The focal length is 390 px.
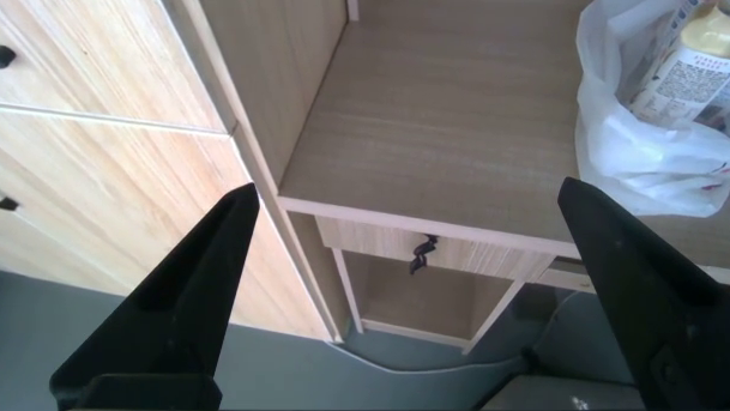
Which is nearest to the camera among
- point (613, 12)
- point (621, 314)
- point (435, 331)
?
point (621, 314)

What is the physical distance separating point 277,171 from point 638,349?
0.349m

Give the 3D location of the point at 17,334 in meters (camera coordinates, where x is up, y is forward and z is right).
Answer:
(-0.362, 1.100, -0.973)

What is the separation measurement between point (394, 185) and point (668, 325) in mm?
327

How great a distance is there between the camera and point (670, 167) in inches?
12.85

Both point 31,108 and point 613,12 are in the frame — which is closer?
point 31,108

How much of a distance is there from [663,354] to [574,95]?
45.4 centimetres

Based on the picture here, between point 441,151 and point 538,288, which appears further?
point 538,288

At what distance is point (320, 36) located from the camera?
1.521ft

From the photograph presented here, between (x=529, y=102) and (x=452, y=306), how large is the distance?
0.558 meters

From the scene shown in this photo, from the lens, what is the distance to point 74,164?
1.310 feet

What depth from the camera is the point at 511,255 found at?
433mm

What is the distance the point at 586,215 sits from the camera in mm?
113

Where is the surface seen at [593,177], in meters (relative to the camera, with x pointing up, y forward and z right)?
(0.026, 0.364, 0.216)

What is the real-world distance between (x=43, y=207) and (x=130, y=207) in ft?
0.493

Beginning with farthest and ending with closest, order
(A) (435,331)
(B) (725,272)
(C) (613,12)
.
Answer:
(A) (435,331) → (C) (613,12) → (B) (725,272)

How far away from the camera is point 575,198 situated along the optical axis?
119 mm

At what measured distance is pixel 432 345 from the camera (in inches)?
37.22

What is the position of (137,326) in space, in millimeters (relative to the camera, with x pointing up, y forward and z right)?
(-24, 78, -45)

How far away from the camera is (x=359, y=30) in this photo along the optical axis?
0.545 metres

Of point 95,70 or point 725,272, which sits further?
point 725,272

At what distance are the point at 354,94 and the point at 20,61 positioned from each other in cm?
30.5

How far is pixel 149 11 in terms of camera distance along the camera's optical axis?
228 mm
